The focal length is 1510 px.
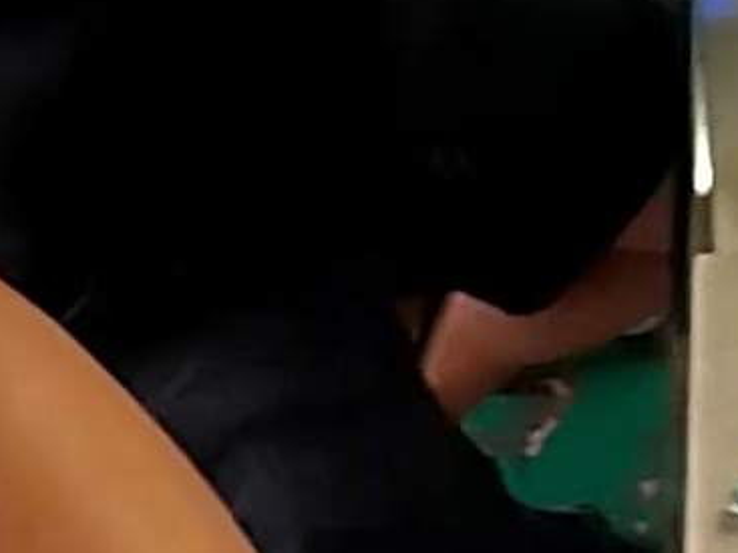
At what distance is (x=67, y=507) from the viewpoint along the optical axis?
30.5 centimetres

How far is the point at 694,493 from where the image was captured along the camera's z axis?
0.53m

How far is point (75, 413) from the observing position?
32.0cm

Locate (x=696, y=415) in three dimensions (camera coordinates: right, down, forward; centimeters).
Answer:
(11.9, 5.1, 55.8)

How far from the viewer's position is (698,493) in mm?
531

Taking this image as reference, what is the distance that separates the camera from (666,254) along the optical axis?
1.05 m

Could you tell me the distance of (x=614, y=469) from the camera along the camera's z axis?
155.4 cm

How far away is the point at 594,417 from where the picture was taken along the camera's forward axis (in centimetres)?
159.6

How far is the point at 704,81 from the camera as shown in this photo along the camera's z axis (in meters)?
0.75

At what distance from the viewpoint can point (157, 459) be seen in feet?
1.08
